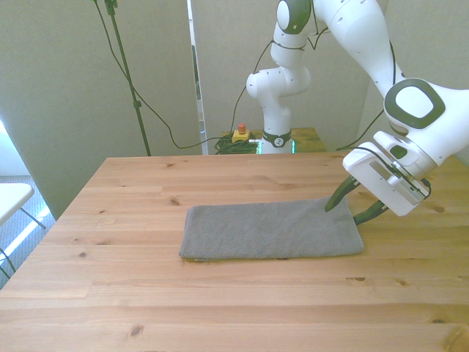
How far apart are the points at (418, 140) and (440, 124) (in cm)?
4.3
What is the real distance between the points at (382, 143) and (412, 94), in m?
0.108
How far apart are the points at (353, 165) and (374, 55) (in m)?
0.295
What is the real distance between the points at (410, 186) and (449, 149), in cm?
10.3
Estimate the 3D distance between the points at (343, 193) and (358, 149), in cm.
9.9
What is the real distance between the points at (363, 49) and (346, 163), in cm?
28.6
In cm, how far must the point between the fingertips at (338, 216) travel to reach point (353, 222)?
4.1
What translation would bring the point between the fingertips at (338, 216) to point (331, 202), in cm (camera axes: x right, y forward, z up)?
-2.7, -2.9, 3.7
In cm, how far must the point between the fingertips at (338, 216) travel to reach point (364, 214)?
5.8
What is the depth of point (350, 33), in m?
0.640
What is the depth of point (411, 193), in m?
0.613
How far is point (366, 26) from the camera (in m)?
0.623
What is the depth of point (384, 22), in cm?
62.9
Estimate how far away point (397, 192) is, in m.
0.609
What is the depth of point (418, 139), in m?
0.552
